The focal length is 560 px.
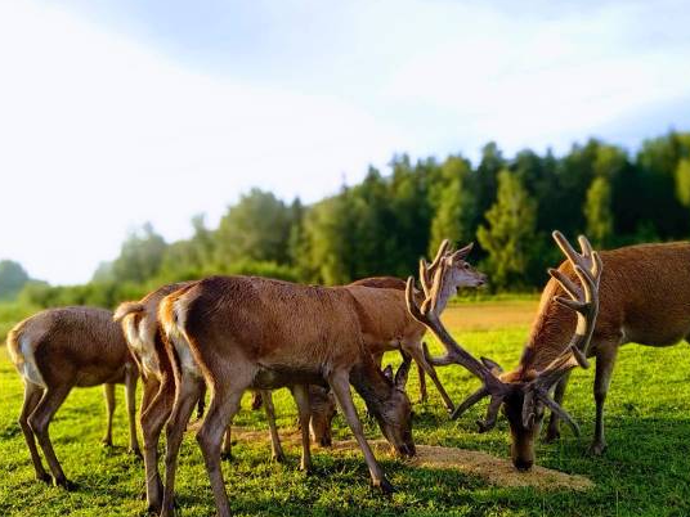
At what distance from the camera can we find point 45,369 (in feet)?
21.3

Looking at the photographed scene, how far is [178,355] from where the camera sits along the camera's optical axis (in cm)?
502

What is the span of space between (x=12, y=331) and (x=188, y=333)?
3.35 meters

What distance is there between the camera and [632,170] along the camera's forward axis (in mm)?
13618

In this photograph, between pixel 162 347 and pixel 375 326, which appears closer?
pixel 162 347

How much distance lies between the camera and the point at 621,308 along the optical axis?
259 inches

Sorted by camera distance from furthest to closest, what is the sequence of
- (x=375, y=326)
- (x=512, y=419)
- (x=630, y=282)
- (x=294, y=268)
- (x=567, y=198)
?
1. (x=294, y=268)
2. (x=567, y=198)
3. (x=375, y=326)
4. (x=630, y=282)
5. (x=512, y=419)

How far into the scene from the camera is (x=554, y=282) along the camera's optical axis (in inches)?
269

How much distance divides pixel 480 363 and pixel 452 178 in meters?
34.3

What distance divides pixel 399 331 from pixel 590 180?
45.8ft

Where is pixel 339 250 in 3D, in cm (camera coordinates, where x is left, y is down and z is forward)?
(38, -53, 3769)

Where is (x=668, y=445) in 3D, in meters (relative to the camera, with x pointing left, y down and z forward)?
(-3.92, 2.27, 6.64)

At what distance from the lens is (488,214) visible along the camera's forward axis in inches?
1106

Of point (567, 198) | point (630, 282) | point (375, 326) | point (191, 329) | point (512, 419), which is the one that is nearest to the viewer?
point (191, 329)

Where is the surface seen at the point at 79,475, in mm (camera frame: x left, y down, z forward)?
(3156, 2579, 6570)

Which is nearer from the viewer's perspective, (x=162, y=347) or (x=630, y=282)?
(x=162, y=347)

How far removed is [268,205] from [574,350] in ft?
124

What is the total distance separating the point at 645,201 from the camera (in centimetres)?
1191

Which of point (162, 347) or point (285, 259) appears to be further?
point (285, 259)

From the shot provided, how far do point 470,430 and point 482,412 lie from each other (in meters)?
0.87

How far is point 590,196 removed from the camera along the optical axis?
15.8m

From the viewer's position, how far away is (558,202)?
23.2 metres

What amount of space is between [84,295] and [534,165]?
24426 mm
